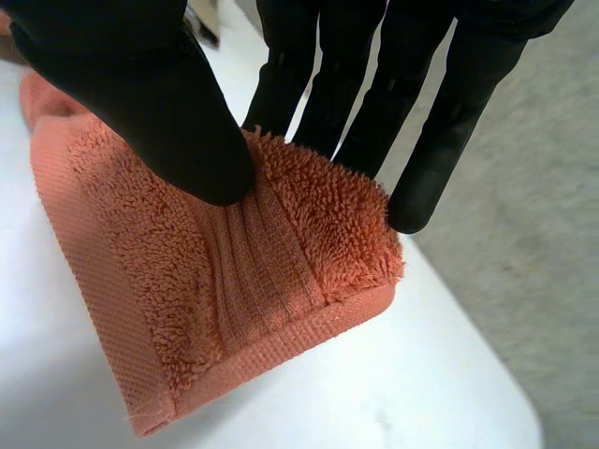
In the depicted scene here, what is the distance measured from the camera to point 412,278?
594 millimetres

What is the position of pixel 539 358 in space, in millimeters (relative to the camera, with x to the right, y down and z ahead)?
(411, 232, 617)

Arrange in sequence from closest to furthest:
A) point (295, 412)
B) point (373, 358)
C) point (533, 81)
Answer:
point (295, 412), point (373, 358), point (533, 81)

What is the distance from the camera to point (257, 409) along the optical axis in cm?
26.9

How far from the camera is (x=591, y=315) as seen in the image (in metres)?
0.569

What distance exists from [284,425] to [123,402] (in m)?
0.121

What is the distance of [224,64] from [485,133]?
44.2 cm

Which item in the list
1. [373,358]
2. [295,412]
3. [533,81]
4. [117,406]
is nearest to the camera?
[117,406]

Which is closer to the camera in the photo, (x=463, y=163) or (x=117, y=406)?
(x=117, y=406)

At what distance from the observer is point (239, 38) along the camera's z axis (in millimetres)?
703

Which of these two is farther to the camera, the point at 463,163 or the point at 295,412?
the point at 463,163

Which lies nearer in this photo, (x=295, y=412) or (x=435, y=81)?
(x=295, y=412)

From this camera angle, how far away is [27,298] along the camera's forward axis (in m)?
0.214

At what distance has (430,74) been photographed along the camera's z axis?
2.107ft

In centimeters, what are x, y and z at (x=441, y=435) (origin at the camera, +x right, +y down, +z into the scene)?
(15.7, 23.2, 39.6)

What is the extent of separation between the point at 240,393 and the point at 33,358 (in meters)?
0.133

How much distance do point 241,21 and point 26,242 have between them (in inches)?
27.79

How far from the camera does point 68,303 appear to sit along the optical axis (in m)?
0.227

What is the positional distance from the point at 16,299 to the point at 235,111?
368mm

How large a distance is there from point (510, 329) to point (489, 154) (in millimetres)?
304

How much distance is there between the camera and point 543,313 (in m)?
0.604

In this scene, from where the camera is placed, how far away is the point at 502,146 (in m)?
0.601

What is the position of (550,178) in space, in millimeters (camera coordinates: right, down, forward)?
(398, -68, 571)
